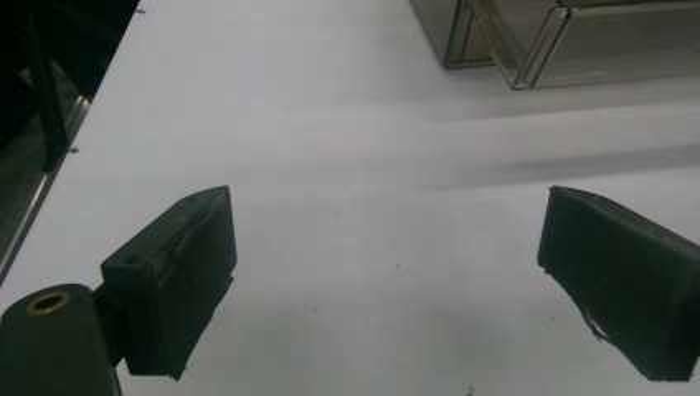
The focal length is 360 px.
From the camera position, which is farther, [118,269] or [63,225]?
[63,225]

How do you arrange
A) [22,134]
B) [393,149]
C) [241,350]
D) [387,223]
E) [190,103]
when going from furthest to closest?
[22,134] > [190,103] > [393,149] > [387,223] > [241,350]

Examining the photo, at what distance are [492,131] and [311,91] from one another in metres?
0.095

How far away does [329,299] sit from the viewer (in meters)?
0.124

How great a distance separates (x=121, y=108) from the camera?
187 mm

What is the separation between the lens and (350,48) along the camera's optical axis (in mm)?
216

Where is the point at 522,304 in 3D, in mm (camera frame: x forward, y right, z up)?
(121, 58, -36)

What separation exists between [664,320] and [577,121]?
14.3cm

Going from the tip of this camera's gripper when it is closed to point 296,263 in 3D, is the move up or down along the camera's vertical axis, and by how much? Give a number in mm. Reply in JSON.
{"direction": "down", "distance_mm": 22}

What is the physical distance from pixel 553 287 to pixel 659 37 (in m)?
0.089

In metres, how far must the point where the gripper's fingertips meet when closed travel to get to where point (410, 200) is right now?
0.039

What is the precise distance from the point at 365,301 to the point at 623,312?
7.4 cm

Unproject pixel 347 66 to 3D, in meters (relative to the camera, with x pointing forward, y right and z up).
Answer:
(0.205, -0.002, 0.075)

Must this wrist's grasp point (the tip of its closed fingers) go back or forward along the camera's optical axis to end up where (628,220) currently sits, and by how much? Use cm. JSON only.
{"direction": "back", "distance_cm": 4.6}

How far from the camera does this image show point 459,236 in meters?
0.137

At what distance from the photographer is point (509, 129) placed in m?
0.172

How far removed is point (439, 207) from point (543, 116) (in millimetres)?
81

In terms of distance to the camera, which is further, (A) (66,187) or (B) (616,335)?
(A) (66,187)

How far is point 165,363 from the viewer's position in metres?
0.064

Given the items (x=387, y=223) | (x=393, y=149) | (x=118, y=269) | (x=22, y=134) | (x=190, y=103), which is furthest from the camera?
(x=22, y=134)

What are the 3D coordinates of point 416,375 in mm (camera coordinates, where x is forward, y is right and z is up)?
(109, 20, -54)

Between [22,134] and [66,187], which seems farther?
[22,134]

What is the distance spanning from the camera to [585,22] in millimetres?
109

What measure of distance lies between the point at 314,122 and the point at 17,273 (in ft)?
0.433

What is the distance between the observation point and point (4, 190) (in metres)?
1.033

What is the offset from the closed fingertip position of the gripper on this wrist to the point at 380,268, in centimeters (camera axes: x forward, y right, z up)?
(1.9, 0.1, -2.3)

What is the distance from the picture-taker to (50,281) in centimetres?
12.9
